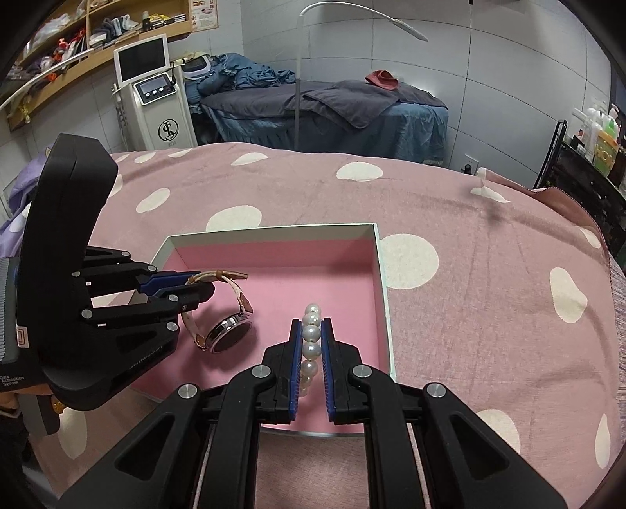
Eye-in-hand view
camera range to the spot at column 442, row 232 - 22.7 centimetres
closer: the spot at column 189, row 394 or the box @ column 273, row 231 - The spot at column 189, row 394
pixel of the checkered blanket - Not in view
